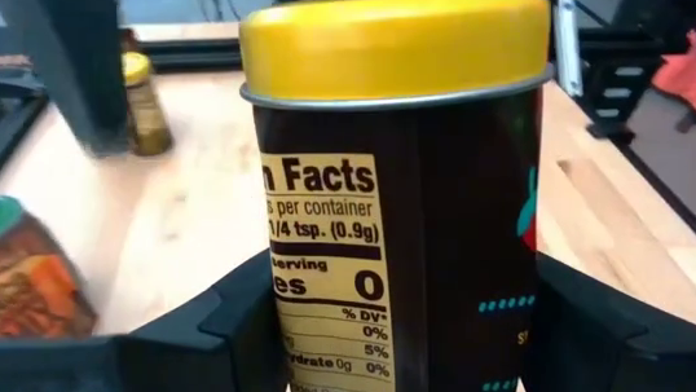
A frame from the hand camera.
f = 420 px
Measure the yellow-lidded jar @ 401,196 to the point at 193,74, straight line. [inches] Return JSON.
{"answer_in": 24.8}
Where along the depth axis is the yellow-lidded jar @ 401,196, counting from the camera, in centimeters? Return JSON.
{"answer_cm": 6.3}
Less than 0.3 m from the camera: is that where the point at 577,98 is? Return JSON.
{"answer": false}
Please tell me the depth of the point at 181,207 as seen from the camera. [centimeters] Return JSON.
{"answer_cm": 43.1}
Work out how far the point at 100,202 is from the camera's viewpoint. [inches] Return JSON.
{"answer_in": 17.1}
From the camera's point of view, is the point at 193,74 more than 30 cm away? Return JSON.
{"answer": true}
